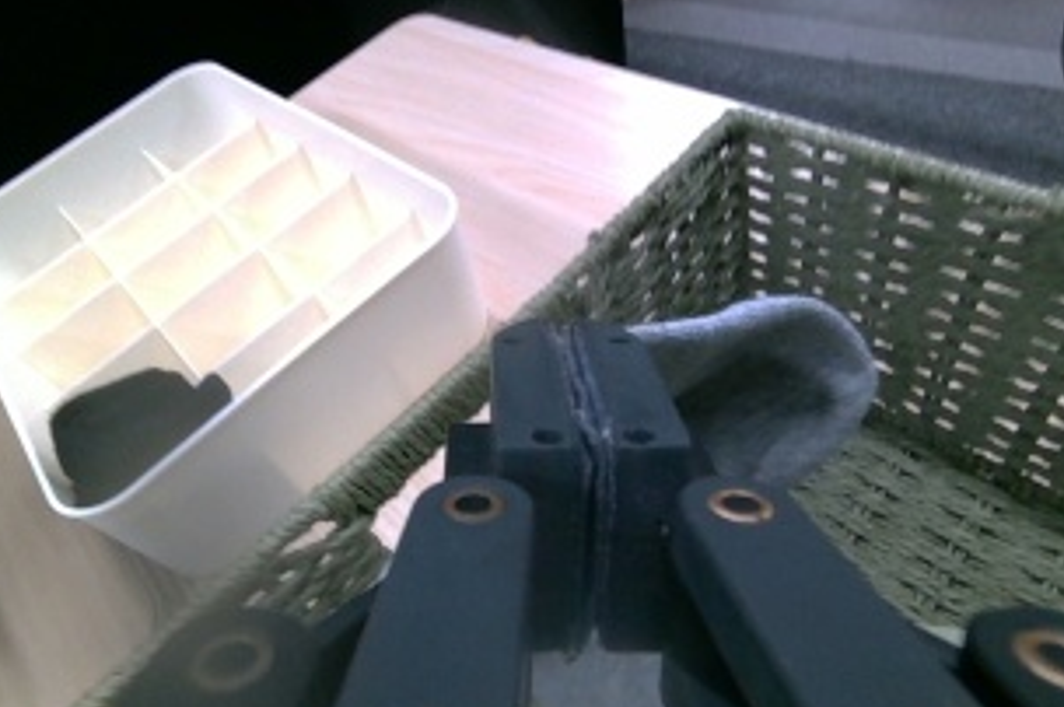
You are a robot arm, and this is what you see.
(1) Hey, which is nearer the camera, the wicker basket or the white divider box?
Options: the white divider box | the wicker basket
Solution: the wicker basket
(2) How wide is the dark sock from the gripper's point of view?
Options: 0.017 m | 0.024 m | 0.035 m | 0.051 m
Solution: 0.035 m
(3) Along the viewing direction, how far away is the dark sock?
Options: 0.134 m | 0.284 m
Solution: 0.284 m
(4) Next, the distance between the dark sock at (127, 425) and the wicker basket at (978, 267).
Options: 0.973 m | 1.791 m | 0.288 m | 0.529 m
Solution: 0.288 m
